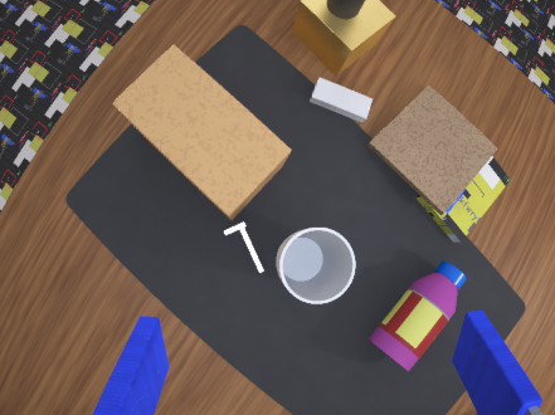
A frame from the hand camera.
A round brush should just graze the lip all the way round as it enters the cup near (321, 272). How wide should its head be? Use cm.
5.1 centimetres
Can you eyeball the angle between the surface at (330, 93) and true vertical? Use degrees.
90°
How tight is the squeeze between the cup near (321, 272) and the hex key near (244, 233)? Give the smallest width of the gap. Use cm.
1.2 centimetres
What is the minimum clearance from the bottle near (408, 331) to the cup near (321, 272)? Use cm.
6.8 centimetres
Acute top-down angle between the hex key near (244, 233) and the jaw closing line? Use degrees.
66°
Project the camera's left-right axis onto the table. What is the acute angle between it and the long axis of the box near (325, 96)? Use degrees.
20°
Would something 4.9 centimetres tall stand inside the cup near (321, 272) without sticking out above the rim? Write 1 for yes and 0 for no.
1
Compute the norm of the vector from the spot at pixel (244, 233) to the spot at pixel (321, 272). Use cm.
7.7 centimetres
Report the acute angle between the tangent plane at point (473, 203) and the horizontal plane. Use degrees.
0°
